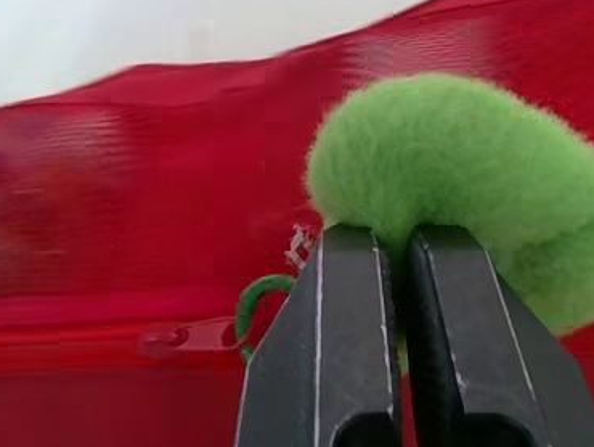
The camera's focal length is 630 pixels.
| depth to the surface at (448, 155) (cm) | 9 |
| depth of the surface at (514, 206) (cm) | 9 |
| the surface at (562, 317) distance from lens (cm) | 10 |
| estimated depth of the surface at (74, 143) (cm) | 23 |
| the surface at (543, 245) depth (from camera) (cm) | 9 |
